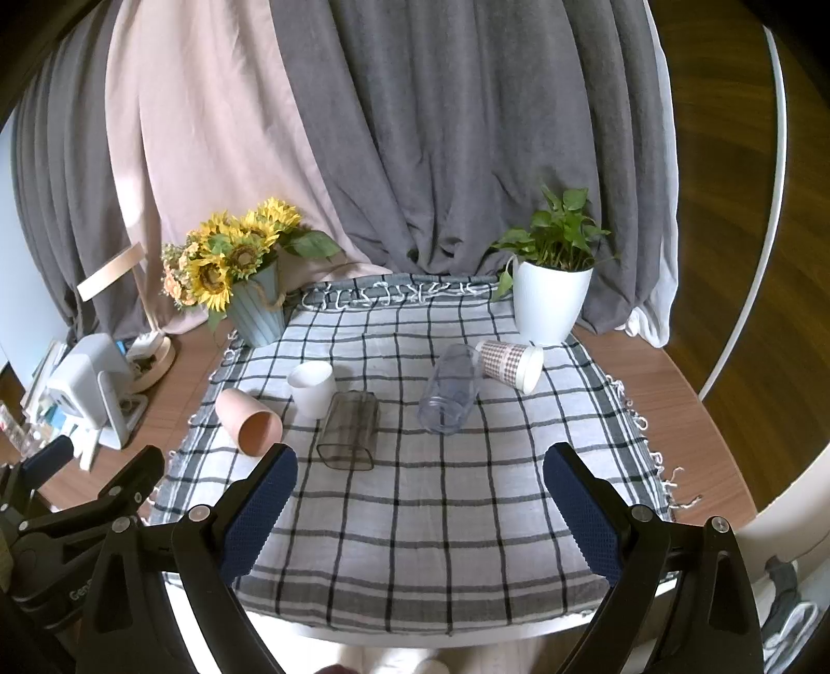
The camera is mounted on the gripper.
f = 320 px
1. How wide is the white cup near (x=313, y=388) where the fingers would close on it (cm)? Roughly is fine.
6 cm
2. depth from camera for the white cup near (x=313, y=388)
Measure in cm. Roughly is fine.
41 cm
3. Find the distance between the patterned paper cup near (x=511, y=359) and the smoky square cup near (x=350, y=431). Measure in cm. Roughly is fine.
24 cm
